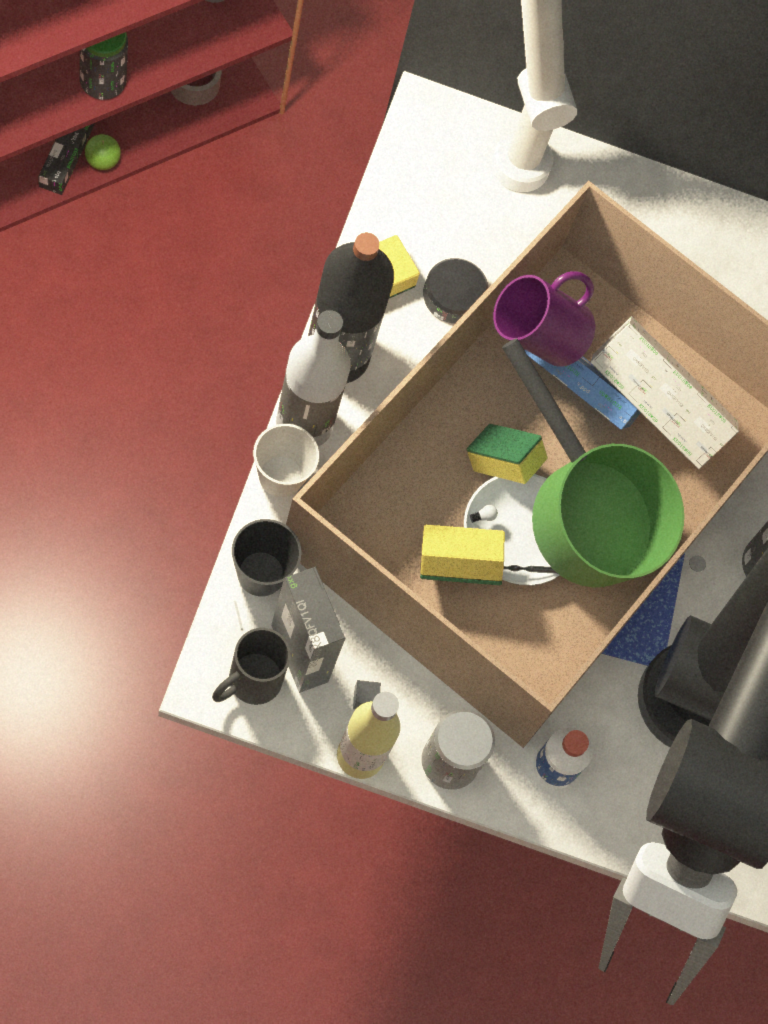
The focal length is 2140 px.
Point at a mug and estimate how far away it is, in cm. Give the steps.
Location: (546, 318)
Edge pixels: (494, 321), (593, 318)
Size in pixels = √((593 - 494)² + (321 - 318)²) = 99 px
Physical size ≈ 12.6 cm
Distance = focal length · physical size / size in pixels = 2140 · 12.6 / 99 = 272.4 cm
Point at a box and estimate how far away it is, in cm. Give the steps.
Location: (665, 392)
Edge pixels: (610, 337), (720, 448)
Size in pixels = √((720 - 610)² + (448 - 337)²) = 156 px
Physical size ≈ 20.0 cm
Distance = focal length · physical size / size in pixels = 2140 · 20.0 / 156 = 274.4 cm
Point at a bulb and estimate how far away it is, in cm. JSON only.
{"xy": [485, 514], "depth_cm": 273.8}
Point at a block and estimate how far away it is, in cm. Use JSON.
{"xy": [365, 692], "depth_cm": 264.4}
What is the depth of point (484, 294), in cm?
270.5
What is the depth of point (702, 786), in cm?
203.2
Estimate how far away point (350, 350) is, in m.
2.724
